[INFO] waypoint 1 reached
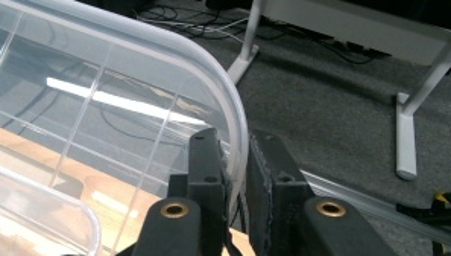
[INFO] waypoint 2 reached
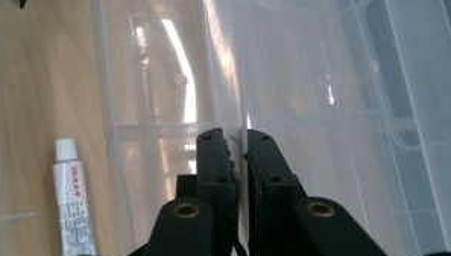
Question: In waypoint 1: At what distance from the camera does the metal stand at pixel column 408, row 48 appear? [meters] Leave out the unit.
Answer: 1.34

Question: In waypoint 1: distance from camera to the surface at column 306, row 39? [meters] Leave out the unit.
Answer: 1.86

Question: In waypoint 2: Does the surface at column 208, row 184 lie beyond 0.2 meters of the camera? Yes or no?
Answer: No

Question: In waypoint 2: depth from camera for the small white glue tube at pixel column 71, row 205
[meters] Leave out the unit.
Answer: 0.22

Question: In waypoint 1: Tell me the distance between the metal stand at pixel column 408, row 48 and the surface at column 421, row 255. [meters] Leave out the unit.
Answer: 0.77

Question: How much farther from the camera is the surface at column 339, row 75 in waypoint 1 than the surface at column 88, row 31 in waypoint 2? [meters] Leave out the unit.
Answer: 1.39

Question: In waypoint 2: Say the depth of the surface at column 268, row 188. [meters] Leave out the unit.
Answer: 0.08

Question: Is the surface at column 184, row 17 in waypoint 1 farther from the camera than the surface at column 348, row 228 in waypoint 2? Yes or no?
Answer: Yes

